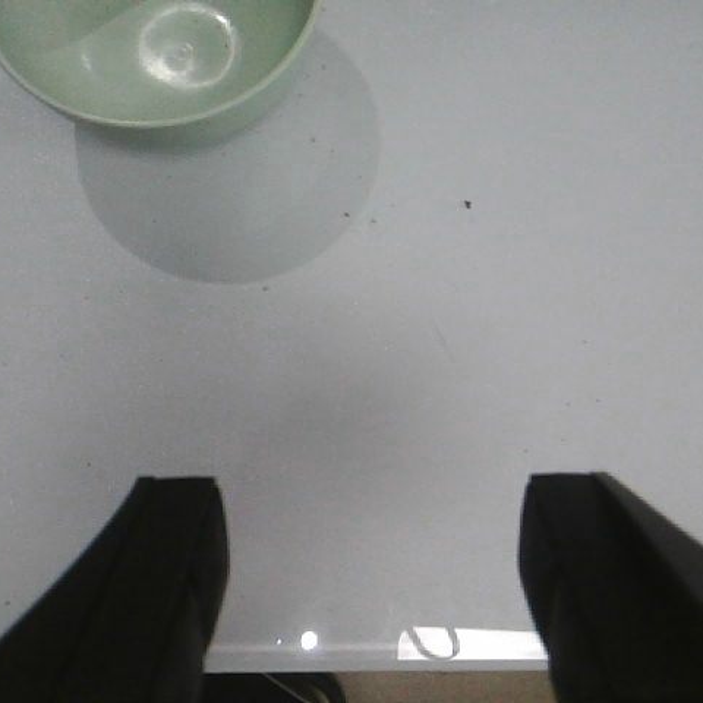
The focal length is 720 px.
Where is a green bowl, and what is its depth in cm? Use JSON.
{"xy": [113, 62], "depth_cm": 33.9}
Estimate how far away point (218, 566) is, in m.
0.103
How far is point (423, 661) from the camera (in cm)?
28.4
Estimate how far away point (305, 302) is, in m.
0.315
